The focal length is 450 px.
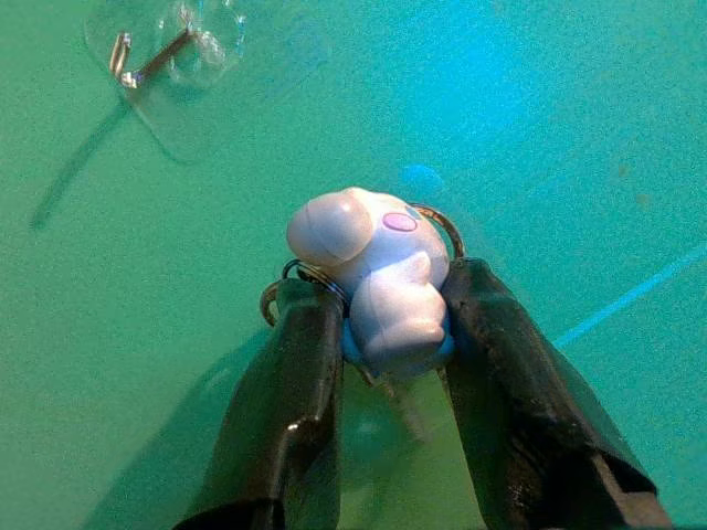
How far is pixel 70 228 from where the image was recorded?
143 mm

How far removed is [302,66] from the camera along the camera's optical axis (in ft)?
0.451

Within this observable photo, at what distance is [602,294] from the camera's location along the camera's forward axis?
12.4 cm

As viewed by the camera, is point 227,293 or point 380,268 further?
point 227,293

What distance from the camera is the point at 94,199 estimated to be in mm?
143

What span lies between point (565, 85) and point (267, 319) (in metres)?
0.110

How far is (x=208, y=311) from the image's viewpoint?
0.446 feet

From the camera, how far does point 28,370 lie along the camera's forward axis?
0.141 m

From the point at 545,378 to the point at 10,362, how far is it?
0.158 metres

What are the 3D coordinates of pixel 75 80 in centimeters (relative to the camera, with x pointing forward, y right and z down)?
(14.4, -9.0, -5.8)

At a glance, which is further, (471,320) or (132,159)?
(132,159)

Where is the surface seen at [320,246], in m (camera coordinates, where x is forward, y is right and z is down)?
(0.089, -0.007, -0.003)

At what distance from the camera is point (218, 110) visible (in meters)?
0.140

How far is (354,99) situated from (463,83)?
0.107 feet

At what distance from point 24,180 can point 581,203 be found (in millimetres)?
173

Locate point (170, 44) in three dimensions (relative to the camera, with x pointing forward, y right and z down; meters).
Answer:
(0.141, -0.058, -0.068)

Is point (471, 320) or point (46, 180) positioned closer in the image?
point (471, 320)

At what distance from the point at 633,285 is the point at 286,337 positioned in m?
0.102

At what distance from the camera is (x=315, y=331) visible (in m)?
0.075

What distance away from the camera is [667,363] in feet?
0.393
